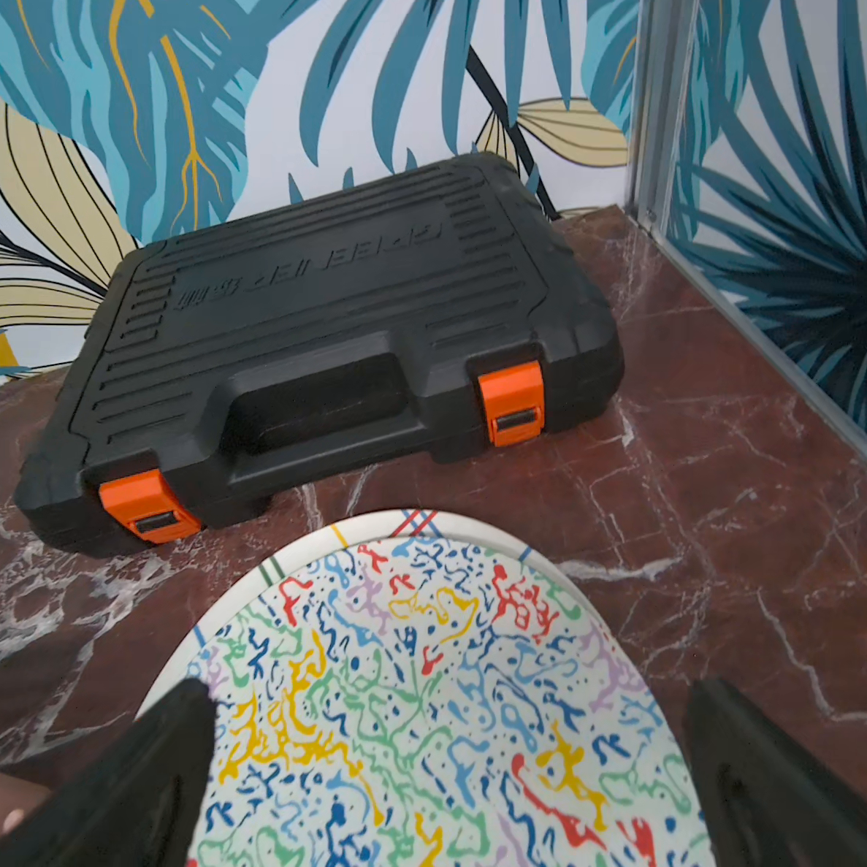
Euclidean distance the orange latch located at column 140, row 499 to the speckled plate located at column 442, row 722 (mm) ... 205
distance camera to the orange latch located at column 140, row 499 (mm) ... 286
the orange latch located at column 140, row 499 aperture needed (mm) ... 50
